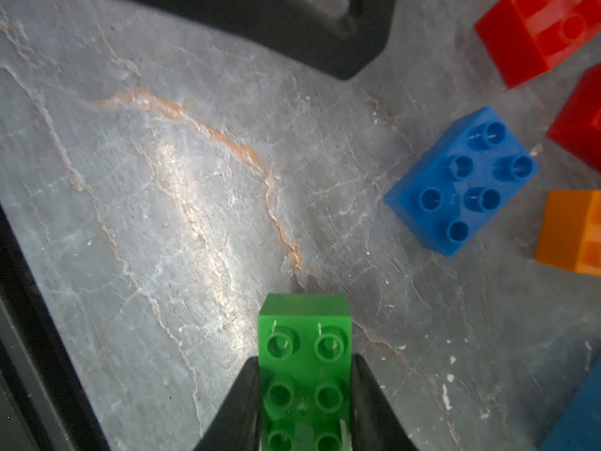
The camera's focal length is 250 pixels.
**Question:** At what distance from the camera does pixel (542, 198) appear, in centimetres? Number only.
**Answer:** 11.8

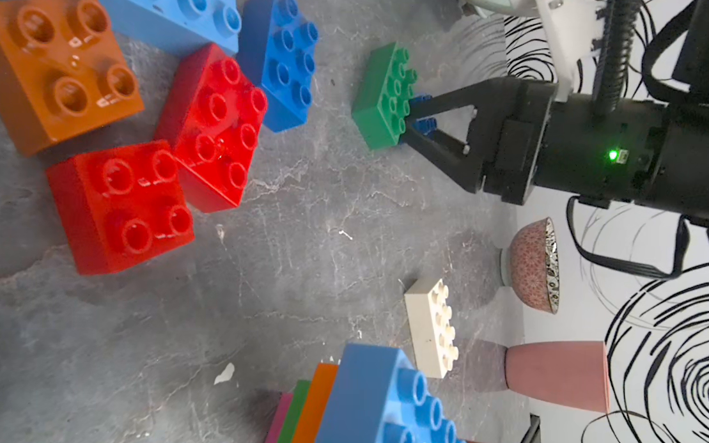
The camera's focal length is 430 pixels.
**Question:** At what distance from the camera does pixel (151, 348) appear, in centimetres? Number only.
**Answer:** 13.7

